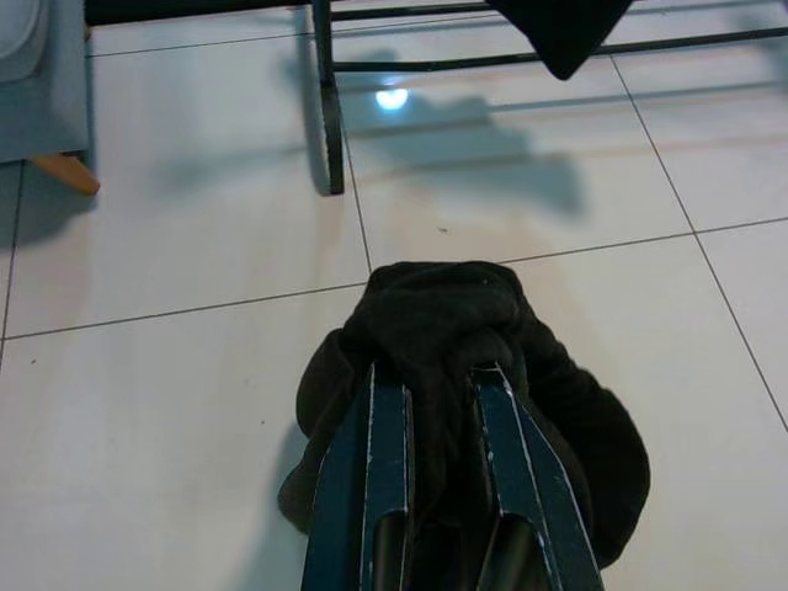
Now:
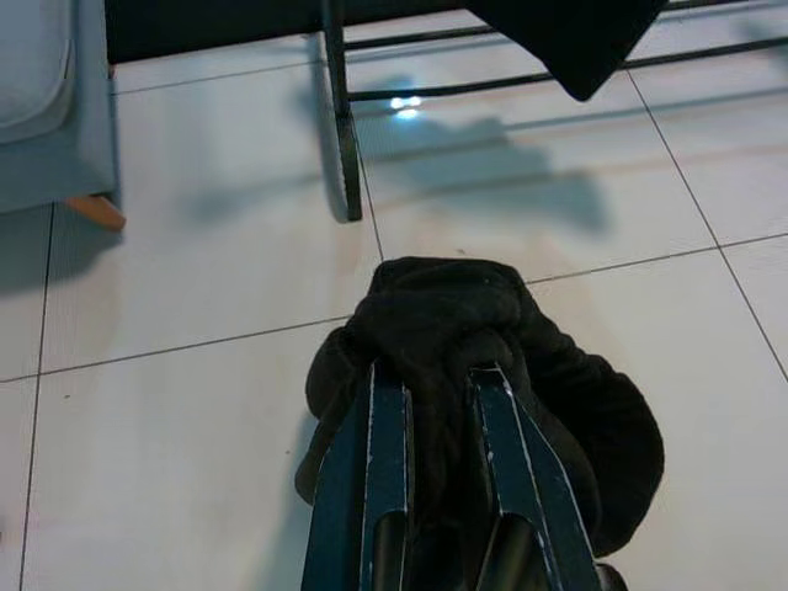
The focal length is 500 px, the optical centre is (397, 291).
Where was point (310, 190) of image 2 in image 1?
[293, 161]
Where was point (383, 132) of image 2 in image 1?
[368, 106]
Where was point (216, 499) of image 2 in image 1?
[186, 468]
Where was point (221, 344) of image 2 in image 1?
[195, 313]
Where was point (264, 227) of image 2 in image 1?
[243, 197]
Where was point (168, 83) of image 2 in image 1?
[147, 47]
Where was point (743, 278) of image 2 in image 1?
[716, 265]
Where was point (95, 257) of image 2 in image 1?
[66, 222]
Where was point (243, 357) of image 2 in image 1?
[218, 327]
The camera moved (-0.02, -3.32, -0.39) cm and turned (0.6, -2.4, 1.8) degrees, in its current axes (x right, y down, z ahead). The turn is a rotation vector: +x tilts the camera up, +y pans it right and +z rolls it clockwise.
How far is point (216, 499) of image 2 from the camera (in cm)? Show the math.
Same point in image 1: (186, 468)
Lens distortion: small
Corrected for the turn = (186, 468) rotated by (-0.6, 2.4, -1.8) degrees = (215, 477)
Shift in y = 477 − 499 = -22 px
Pixels from centre = 477 − 291 = 186 px
Depth = (focal length × move down − pixels from centre × move ahead) / shift = (500 × (-3.32) − 186 × (-0.39)) / (-22) = (-1660 − (-72.54)) / (-22) = -1587.46 / (-22) = 72.2 cm
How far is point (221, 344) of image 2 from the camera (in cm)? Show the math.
Same point in image 1: (195, 313)
Lens distortion: small
Corrected for the turn = (195, 313) rotated by (-0.6, 2.4, -1.8) degrees = (220, 324)
Shift in y = 324 − 344 = -20 px
Pixels from centre = 324 − 291 = 33 px
Depth = (focal length × move down − pixels from centre × move ahead) / shift = (500 × (-3.32) − 33 × (-0.39)) / (-20) = (-1660 − (-12.87)) / (-20) = -1647.13 / (-20) = 82.4 cm
